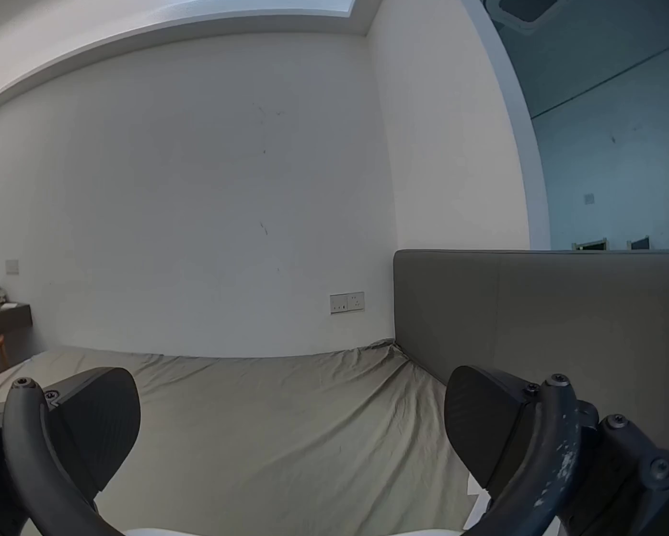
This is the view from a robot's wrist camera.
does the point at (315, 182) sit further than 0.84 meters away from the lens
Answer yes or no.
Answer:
Yes.
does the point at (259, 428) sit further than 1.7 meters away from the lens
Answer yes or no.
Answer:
No.
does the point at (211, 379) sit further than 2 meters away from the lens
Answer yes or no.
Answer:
No.
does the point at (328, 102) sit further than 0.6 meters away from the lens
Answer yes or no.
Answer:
Yes.
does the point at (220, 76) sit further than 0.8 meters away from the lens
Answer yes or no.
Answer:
Yes.
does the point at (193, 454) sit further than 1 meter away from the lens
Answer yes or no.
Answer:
No.
